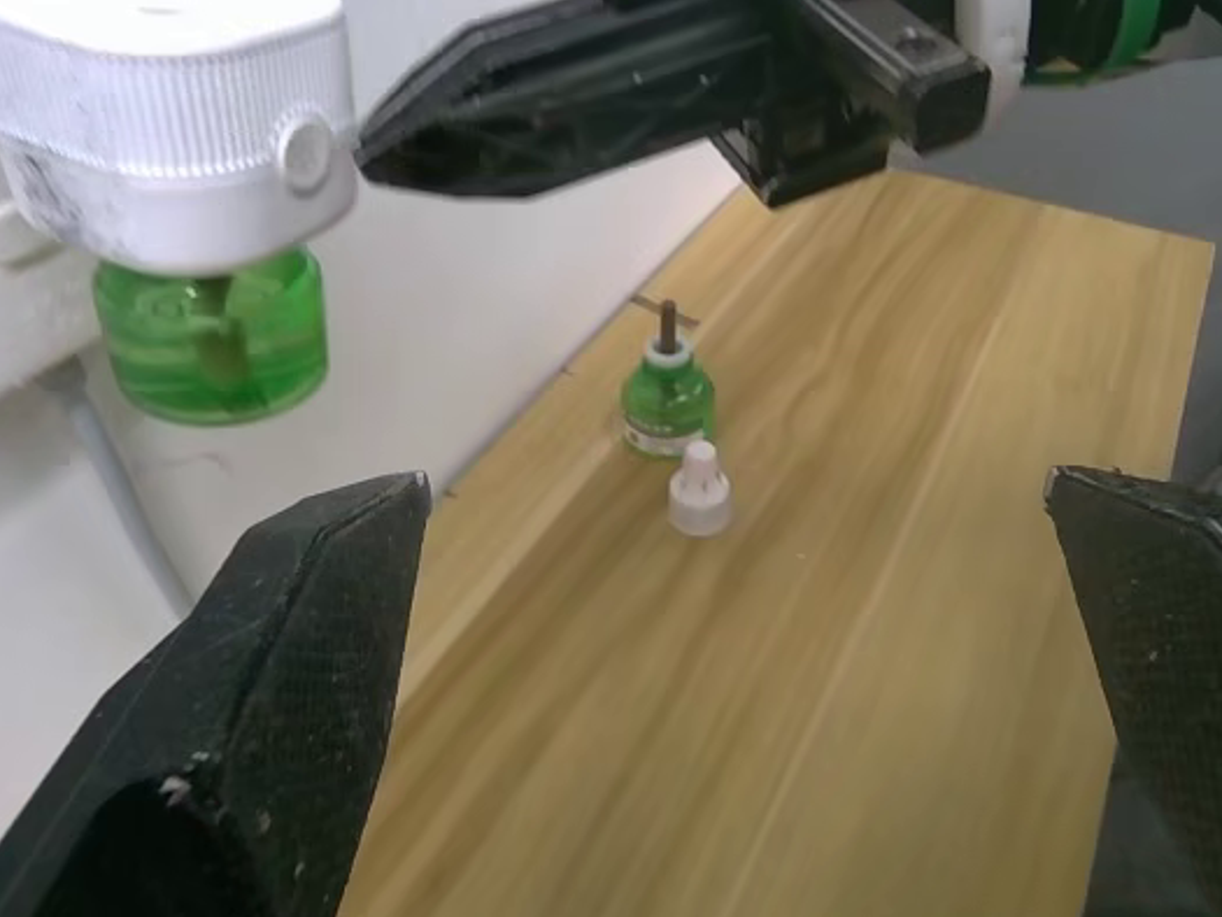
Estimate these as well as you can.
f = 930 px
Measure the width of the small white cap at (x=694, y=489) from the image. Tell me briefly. The small white cap at (x=694, y=489) is approximately 0.026 metres in width.
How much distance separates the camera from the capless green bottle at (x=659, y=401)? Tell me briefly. The depth of the capless green bottle at (x=659, y=401) is 0.422 metres.
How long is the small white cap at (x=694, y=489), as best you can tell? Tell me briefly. The actual length of the small white cap at (x=694, y=489) is close to 0.042 metres.
